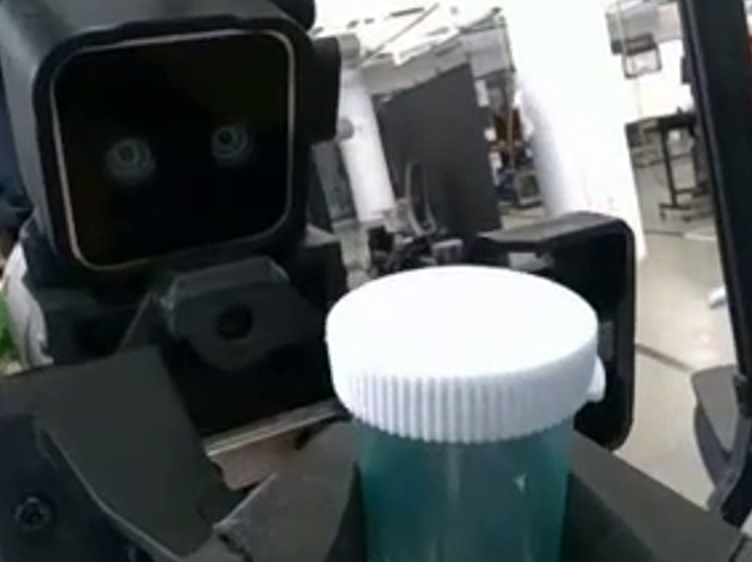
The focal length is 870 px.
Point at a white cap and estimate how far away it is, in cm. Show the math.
Position in the image: (462, 339)
Edges: (331, 363), (594, 345)
Size in pixels = √((594 − 331)² + (363 − 345)²) = 264 px
True size ≈ 2.6 cm
Depth = focal length × true size / size in pixels = 870 × 2.6 / 264 = 8.6 cm
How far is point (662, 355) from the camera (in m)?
3.941
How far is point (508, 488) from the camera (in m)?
0.085
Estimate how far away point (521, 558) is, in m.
0.088
